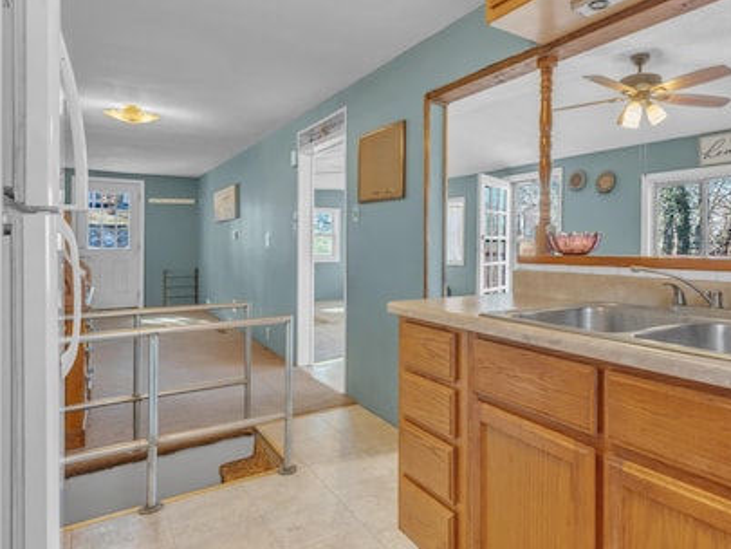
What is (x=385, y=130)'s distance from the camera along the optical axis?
3.09m

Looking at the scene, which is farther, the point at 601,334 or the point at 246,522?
the point at 246,522

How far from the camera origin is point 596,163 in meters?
1.75

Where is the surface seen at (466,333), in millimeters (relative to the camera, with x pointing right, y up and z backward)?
(288, -164, -1346)

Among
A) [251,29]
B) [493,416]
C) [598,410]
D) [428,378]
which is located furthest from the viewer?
[251,29]

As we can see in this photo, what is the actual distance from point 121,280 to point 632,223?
8444mm

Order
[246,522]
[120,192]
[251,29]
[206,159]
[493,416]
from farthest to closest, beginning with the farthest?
1. [120,192]
2. [206,159]
3. [251,29]
4. [246,522]
5. [493,416]

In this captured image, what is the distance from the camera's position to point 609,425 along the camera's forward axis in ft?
3.05

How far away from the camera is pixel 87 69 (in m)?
3.70

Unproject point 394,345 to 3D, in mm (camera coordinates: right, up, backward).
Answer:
(193, -427, -2957)

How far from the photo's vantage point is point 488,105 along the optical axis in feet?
7.89

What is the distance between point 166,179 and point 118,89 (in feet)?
16.2

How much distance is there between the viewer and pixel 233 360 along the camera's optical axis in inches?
196

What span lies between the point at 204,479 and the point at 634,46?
3035 mm

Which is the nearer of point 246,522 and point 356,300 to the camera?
point 246,522

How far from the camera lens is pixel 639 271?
1416 millimetres

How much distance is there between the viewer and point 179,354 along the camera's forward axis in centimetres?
527

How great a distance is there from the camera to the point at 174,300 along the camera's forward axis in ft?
29.4

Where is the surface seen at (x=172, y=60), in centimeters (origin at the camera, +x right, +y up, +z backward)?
(-118, 136, -344)

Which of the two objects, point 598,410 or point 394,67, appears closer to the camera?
point 598,410

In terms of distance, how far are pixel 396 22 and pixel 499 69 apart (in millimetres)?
728

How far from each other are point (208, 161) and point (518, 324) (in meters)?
6.86

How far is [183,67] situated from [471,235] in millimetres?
2306
